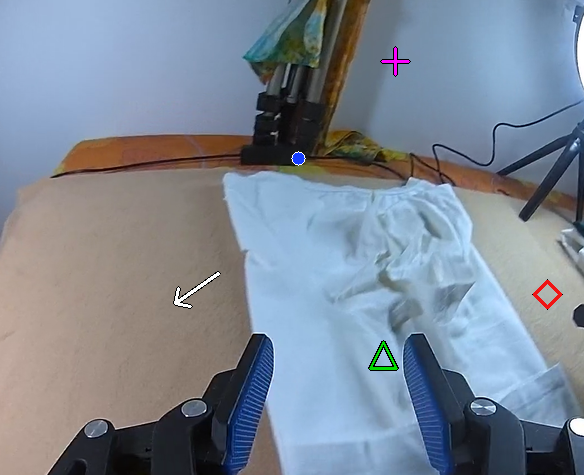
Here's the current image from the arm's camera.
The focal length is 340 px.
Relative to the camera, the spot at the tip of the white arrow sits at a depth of 219 millimetres.
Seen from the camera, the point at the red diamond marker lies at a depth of 282 millimetres.
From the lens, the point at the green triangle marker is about 203 millimetres away.
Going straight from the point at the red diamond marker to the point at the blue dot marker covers 312 millimetres.
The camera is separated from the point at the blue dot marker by 381 millimetres.
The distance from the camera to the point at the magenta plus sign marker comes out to 369 millimetres.
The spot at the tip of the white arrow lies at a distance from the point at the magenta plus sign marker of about 361 millimetres.
